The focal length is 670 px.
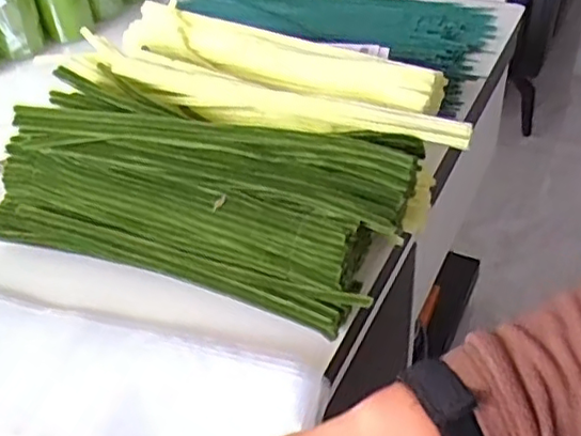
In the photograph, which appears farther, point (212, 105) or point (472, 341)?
point (212, 105)

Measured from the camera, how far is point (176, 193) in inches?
19.99

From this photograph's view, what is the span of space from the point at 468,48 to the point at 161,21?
34.6 cm

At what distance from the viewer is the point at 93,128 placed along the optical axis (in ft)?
1.712

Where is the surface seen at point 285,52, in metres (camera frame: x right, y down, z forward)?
(-0.004, -0.149, 0.608)

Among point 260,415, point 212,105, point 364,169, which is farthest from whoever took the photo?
point 212,105

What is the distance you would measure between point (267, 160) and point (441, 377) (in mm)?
224

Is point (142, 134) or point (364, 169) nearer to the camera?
point (364, 169)

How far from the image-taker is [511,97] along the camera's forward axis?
60.26 inches

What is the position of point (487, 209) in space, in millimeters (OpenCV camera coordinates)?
(390, -16, 1322)

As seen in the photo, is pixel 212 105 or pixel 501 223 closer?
pixel 212 105

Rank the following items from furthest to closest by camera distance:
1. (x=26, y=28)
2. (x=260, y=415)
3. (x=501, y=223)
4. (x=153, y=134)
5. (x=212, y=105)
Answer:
1. (x=501, y=223)
2. (x=26, y=28)
3. (x=212, y=105)
4. (x=153, y=134)
5. (x=260, y=415)

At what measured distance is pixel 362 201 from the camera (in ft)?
1.524

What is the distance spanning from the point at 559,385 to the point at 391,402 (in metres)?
0.077

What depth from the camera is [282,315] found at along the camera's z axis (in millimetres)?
459

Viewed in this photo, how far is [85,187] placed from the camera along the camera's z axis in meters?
0.537

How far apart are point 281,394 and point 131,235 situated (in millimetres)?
181

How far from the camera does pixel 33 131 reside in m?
0.527

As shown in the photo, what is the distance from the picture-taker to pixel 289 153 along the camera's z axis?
482 mm

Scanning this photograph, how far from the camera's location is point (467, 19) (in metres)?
0.828

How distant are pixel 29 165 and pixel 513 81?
121.1 cm

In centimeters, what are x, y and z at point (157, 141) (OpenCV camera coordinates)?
(-10.0, -5.7, 51.0)

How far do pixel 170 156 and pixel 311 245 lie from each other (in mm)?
131
